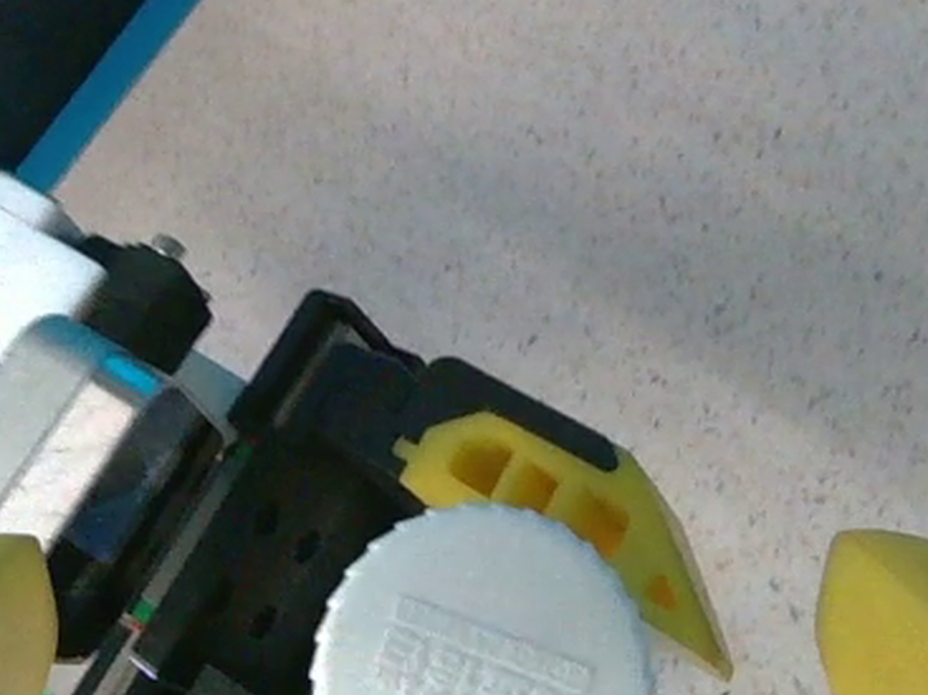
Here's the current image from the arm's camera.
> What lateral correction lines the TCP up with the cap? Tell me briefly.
About 6 millimeters to the right, I think.
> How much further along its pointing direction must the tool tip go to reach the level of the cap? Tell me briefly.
13 millimeters in the pointing direction.
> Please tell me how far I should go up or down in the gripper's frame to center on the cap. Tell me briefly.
Approximately 27 millimeters down.
